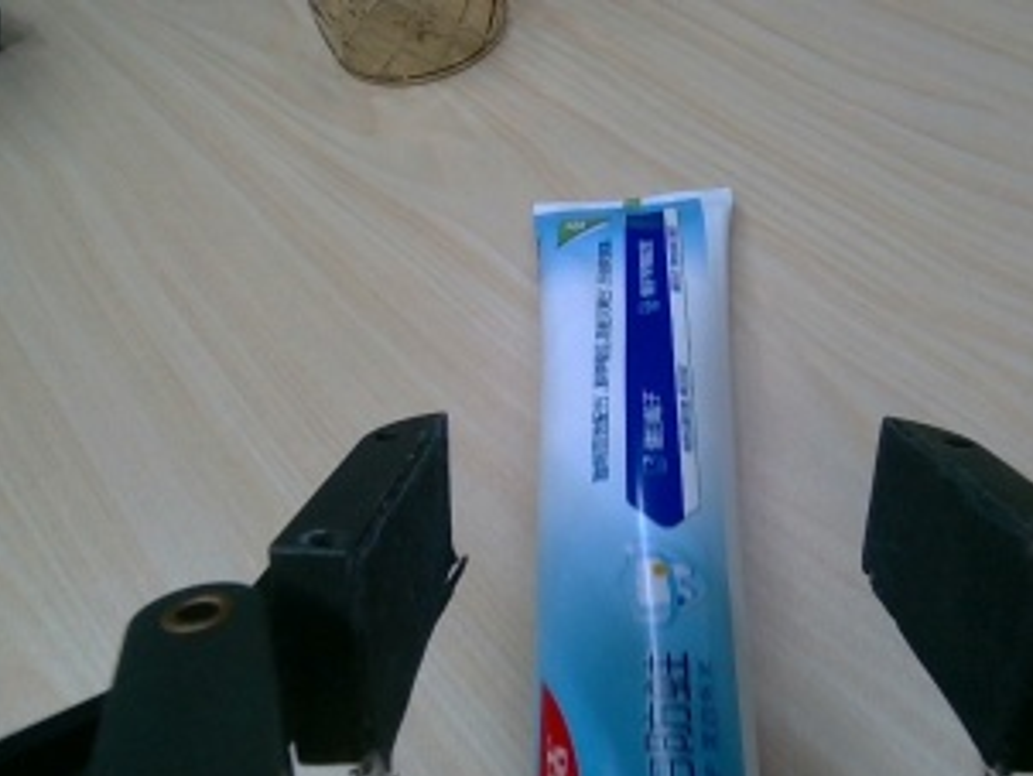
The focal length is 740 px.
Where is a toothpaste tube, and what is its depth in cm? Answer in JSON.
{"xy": [644, 729], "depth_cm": 12.3}
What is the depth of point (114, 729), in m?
0.054
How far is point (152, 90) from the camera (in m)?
0.292
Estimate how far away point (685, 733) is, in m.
0.122
